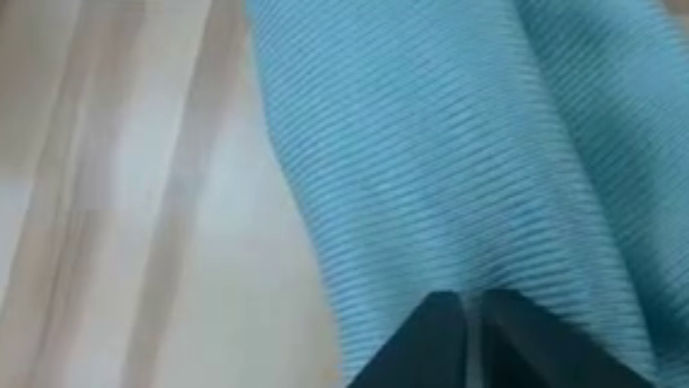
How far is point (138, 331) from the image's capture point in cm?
16.1

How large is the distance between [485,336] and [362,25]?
0.170ft

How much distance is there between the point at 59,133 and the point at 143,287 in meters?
0.048

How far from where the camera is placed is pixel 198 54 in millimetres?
164

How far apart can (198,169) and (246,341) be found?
3.6 cm

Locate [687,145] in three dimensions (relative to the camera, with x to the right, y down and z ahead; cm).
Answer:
(4.6, -0.6, 10.1)

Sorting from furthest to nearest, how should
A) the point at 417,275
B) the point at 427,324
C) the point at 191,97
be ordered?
the point at 191,97 → the point at 417,275 → the point at 427,324

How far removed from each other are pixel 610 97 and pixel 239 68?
77 mm

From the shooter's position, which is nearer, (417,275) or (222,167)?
(417,275)

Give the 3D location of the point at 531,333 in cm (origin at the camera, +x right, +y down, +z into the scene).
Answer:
(2.2, 1.6, 9.1)

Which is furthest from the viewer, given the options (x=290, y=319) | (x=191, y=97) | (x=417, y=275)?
(x=191, y=97)

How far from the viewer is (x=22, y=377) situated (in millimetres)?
178

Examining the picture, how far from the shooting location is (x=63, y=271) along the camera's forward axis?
176 mm

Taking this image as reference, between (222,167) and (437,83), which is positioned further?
(222,167)

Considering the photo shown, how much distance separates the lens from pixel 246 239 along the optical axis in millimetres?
149

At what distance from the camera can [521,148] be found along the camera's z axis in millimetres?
104

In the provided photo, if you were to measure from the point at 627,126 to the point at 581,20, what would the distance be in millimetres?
18

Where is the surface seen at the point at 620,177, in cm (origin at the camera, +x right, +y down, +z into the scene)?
(3.8, -0.2, 10.6)

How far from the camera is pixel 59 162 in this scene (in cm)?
18.3

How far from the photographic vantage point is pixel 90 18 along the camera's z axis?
0.186m

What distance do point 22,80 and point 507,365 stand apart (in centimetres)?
15.0

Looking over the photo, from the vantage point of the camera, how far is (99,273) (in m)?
0.170

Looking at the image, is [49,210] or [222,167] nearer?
[222,167]
